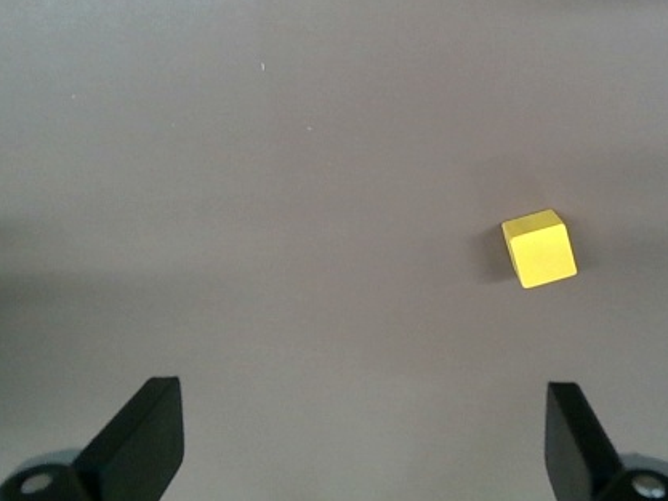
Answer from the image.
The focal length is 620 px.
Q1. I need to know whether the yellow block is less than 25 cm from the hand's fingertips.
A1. No.

